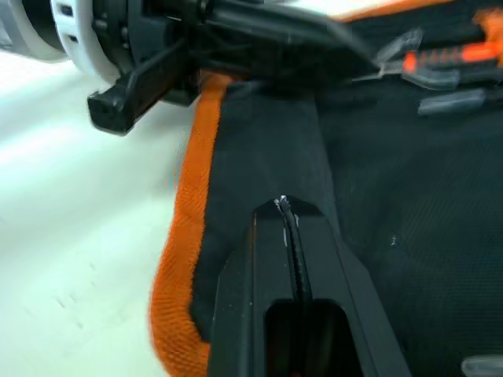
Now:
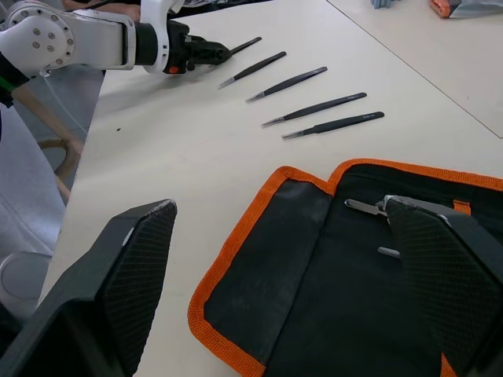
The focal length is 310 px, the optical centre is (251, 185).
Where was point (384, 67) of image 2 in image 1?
out of view
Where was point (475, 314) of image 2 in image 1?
on the gripper
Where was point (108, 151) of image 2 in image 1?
out of view
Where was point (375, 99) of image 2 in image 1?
out of view
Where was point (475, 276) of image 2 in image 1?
on the gripper
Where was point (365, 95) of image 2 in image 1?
out of view
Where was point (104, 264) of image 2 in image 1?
on the gripper
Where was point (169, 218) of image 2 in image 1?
on the gripper
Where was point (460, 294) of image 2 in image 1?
on the gripper
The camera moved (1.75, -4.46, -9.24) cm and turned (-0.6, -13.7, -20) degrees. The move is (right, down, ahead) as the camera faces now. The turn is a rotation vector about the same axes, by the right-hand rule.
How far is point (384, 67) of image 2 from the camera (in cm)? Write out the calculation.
Match in image 1: out of view, so can't triangulate
Depth ≈ 38.8 cm
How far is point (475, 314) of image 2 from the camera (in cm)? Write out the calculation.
Match in image 1: it moves with the camera, so can't triangulate
Depth ≈ 6.3 cm
